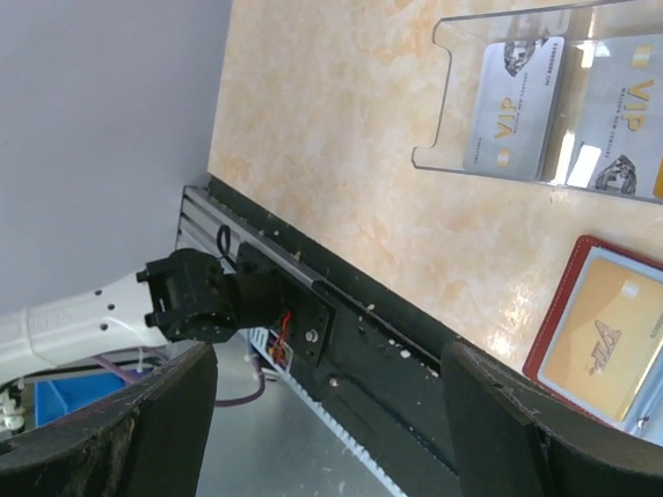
Prompt: Moving the gripper 50 cm ahead, are its fingertips left short of the white credit card at pixel (521, 64)? Reply YES or NO.
Response: NO

Prompt: From the white credit card at pixel (521, 64), is the gripper toward the right or left edge of the image?
Response: left

Prompt: If the robot picked up the gold card at pixel (623, 307), which horizontal direction would it need to carry it to reach the white credit card at pixel (521, 64)?
Response: left

Prompt: To get the gold card at pixel (623, 307) to the white credit card at pixel (521, 64), which way does it have to go in the frame: down or up?
Response: up

Prompt: Would the fingertips end up short of the gold card at pixel (623, 307) if the gripper moved forward exactly 5.9 cm? Reply YES or NO.
Response: YES

